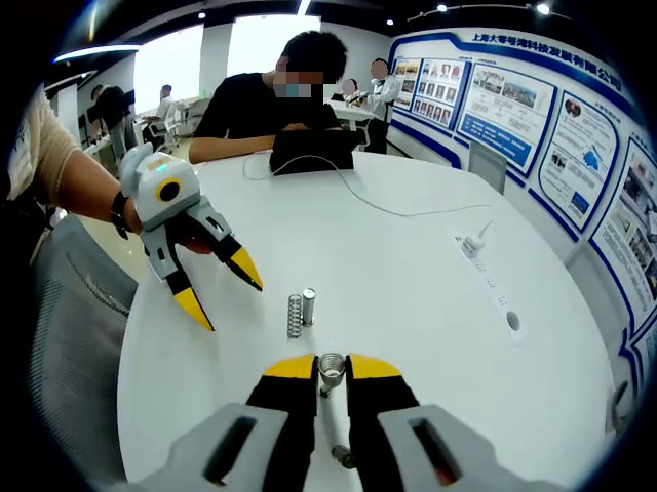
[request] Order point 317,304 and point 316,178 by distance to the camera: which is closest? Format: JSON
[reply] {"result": "point 317,304"}
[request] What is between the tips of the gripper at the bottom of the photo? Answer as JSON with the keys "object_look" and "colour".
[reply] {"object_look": "small round metal part", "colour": "silver"}
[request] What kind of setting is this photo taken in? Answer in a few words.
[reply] An office-like indoor room
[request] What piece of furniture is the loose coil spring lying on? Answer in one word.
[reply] Table
